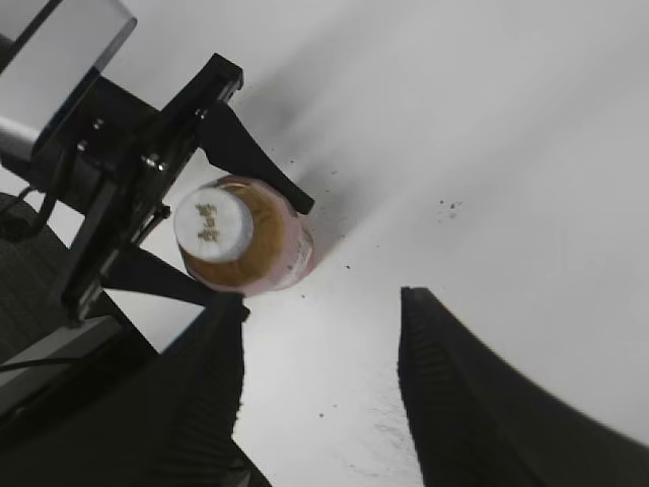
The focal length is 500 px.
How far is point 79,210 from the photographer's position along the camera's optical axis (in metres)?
0.240

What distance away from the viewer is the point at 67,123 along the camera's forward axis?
0.224 m

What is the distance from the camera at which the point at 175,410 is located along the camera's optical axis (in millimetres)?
72

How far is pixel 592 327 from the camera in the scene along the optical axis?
38.9 centimetres

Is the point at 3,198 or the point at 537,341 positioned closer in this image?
the point at 537,341

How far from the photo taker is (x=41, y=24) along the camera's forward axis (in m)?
0.177

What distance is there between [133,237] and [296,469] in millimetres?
240

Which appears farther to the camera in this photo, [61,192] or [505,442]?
[61,192]

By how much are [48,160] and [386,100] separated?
0.875 ft

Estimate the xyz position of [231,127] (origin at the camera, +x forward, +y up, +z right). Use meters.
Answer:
(0.256, 0.050, -0.049)

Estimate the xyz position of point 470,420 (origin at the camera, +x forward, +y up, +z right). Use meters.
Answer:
(0.072, -0.028, 0.021)

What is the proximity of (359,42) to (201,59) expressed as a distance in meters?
0.137

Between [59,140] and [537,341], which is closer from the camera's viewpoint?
[59,140]

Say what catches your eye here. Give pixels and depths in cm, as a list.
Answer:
- cap (213,223): 19.7 cm
- bottle (279,255): 22.9 cm

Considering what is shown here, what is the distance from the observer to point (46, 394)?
738mm

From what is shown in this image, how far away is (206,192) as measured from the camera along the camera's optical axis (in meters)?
0.200

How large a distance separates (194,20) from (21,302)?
115.1 cm

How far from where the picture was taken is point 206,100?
265 millimetres
